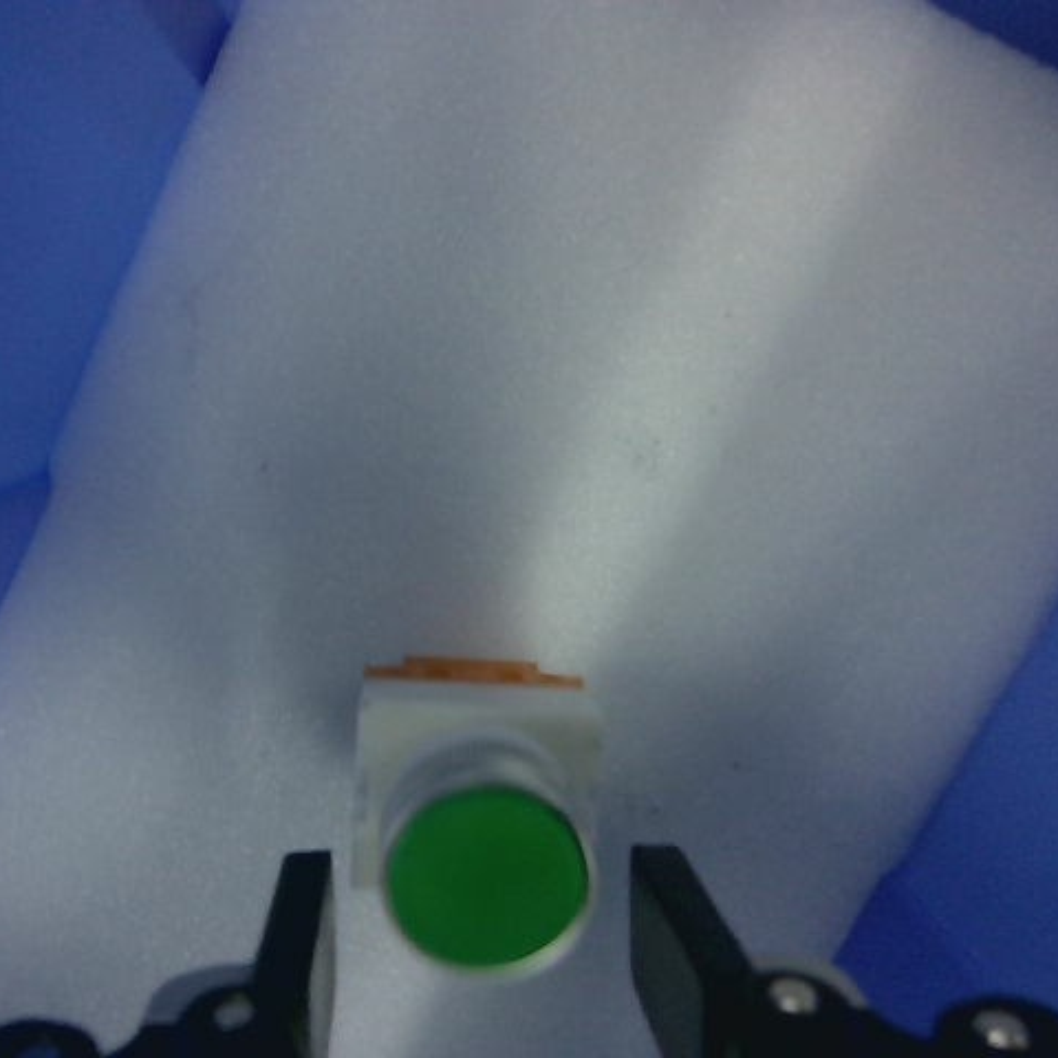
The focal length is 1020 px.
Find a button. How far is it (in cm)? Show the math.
Position in the image: (486, 862)
Edge pixels: (390, 908), (580, 844)
Size in the image = √((580 − 390)² + (908 − 844)²) = 200 px
Actual size ≈ 3.3 cm
Depth = focal length × actual size / size in the image = 1020 × 3.3 / 200 = 16.8 cm
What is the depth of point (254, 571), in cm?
21.7
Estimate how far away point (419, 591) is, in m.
0.218
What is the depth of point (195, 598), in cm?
21.8
